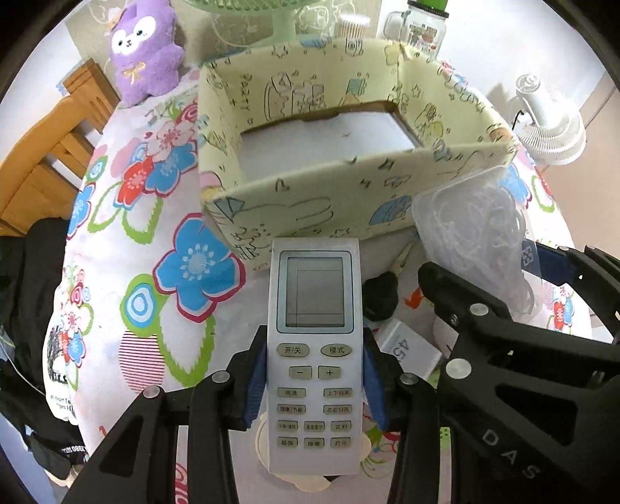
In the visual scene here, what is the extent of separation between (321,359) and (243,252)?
0.239 feet

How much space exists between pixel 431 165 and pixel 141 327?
237 mm

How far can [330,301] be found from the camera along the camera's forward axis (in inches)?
4.26

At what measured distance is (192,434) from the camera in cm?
4.7

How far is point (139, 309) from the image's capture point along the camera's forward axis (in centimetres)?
16.6

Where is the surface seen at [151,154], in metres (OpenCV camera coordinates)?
(-0.196, -0.142, 0.215)

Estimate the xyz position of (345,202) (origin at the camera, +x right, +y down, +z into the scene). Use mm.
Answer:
(15, -32, 109)

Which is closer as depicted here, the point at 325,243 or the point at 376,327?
the point at 325,243

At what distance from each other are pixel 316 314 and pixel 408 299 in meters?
0.098

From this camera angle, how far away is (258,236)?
0.117 metres

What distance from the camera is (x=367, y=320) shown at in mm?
167

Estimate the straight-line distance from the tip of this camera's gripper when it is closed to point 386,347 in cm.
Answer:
4.9

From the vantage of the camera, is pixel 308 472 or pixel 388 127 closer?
pixel 308 472

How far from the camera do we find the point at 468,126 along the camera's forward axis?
0.434ft

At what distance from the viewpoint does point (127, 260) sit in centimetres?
17.8

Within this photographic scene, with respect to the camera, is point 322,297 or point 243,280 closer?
point 322,297

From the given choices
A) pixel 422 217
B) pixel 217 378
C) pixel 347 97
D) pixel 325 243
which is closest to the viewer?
pixel 217 378

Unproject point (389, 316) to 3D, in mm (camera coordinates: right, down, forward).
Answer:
(57, 34, 167)

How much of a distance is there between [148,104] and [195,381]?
41.8 centimetres

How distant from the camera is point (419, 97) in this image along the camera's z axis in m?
0.165

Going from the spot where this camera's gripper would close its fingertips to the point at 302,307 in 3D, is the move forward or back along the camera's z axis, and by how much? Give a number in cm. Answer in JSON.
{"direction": "back", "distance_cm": 2.3}

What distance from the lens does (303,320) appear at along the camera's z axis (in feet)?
0.345

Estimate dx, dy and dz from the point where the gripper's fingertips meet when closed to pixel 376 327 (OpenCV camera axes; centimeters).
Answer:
(4.7, 0.7, 3.5)

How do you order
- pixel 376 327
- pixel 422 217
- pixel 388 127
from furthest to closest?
pixel 388 127, pixel 376 327, pixel 422 217

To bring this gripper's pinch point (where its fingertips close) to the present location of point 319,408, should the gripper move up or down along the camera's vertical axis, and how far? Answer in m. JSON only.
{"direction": "down", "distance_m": 0.026}

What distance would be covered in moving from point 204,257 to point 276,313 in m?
0.107

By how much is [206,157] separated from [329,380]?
0.113m
